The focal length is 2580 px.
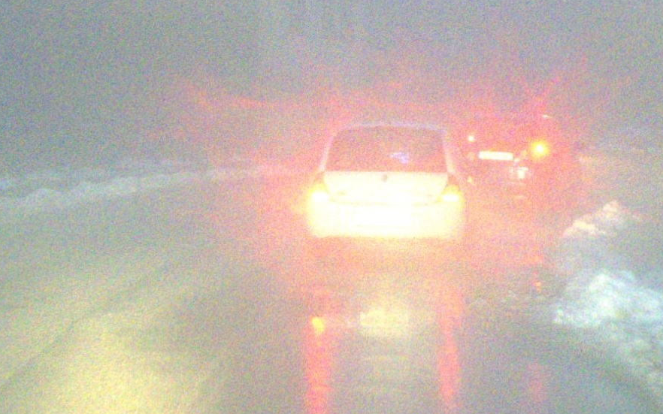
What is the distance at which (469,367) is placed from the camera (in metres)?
24.3

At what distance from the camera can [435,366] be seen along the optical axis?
2436cm

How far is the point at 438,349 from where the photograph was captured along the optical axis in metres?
24.4

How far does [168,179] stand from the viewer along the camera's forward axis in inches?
85.8
